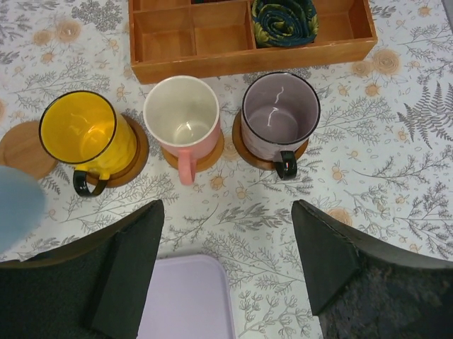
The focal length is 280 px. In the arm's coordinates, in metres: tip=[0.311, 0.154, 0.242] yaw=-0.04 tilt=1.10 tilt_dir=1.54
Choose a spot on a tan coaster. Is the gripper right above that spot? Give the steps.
Tan coaster: pixel (23, 153)
Going straight down, the gripper lands at: (232, 225)
Error right in the image ≈ -0.299 m
Error up in the image ≈ 0.098 m
Image right, in the arm's axes = (cos(yaw), sin(yaw)) = (cos(-0.04), sin(-0.04)) = (0.999, -0.040)
Image up, in the arm's axes = (-sin(yaw), cos(yaw)) = (0.040, 0.999)
Move = error right × image right + error up × image up = -0.299 × (0.999, -0.040) + 0.098 × (0.040, 0.999) = (-0.295, 0.110) m
Goal = tip + move = (0.311, 0.154) + (-0.295, 0.110) = (0.016, 0.264) m
Length of the move = √((-0.295)² + 0.110²) = 0.315 m
Lined up (within 0.02 m)? 0.315 ≥ 0.02, so no
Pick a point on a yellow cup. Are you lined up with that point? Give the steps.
Yellow cup: pixel (83, 133)
Going straight down, the gripper lands at: (232, 225)
Error right in the image ≈ -0.203 m
Error up in the image ≈ 0.120 m
Image right, in the arm's axes = (cos(yaw), sin(yaw)) = (cos(-0.04), sin(-0.04)) = (0.999, -0.040)
Image up, in the arm's axes = (-sin(yaw), cos(yaw)) = (0.040, 0.999)
Move = error right × image right + error up × image up = -0.203 × (0.999, -0.040) + 0.120 × (0.040, 0.999) = (-0.198, 0.128) m
Goal = tip + move = (0.311, 0.154) + (-0.198, 0.128) = (0.113, 0.282) m
Length of the move = √((-0.198)² + 0.128²) = 0.236 m
Lined up (within 0.02 m)? 0.236 ≥ 0.02, so no
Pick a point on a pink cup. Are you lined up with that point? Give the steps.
Pink cup: pixel (181, 112)
Going straight down, the gripper lands at: (232, 225)
Error right in the image ≈ -0.067 m
Error up in the image ≈ 0.144 m
Image right, in the arm's axes = (cos(yaw), sin(yaw)) = (cos(-0.04), sin(-0.04)) = (0.999, -0.040)
Image up, in the arm's axes = (-sin(yaw), cos(yaw)) = (0.040, 0.999)
Move = error right × image right + error up × image up = -0.067 × (0.999, -0.040) + 0.144 × (0.040, 0.999) = (-0.061, 0.147) m
Goal = tip + move = (0.311, 0.154) + (-0.061, 0.147) = (0.250, 0.301) m
Length of the move = √((-0.061)² + 0.147²) = 0.159 m
Lined up (within 0.02 m)? 0.159 ≥ 0.02, so no
